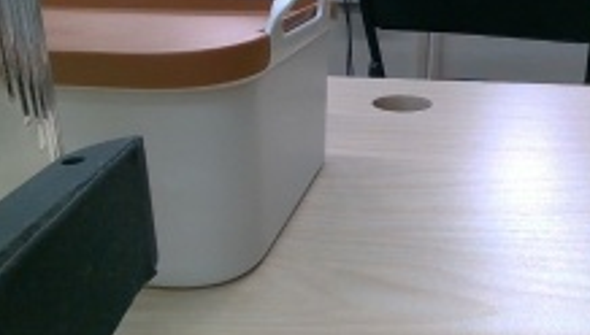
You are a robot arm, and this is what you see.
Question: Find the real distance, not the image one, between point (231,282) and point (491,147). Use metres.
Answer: 0.233 m

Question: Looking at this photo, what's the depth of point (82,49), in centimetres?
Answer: 21.6 cm

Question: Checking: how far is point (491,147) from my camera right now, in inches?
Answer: 16.2 in

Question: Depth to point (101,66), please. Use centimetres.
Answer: 21.3 cm

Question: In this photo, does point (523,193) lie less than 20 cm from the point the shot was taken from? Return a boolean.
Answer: false

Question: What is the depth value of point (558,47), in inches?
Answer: 55.0 in

